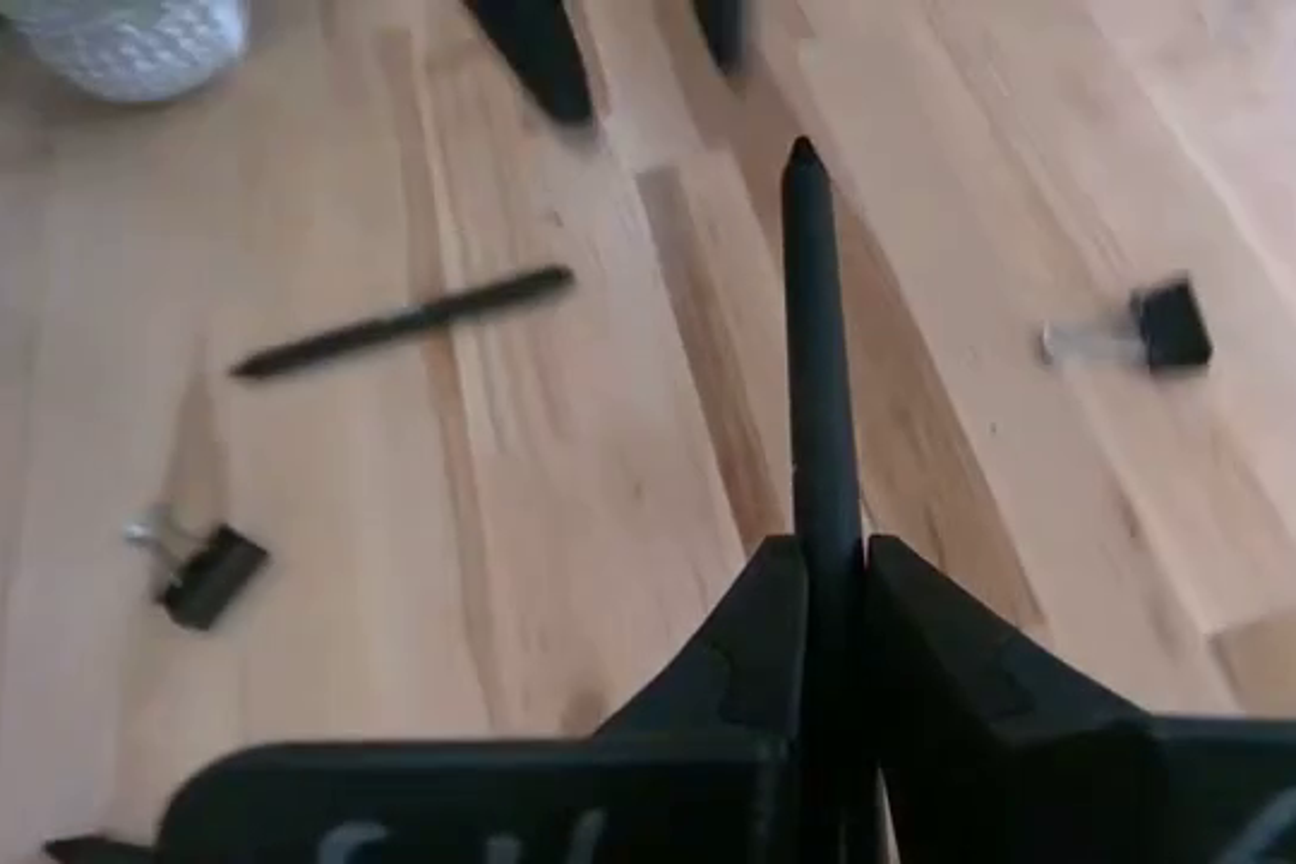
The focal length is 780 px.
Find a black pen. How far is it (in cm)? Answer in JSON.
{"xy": [531, 286], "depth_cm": 31.1}
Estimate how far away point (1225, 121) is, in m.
0.321
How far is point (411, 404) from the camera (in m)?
0.300
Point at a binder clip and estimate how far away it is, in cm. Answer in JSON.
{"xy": [210, 565], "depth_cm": 26.8}
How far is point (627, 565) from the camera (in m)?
0.267
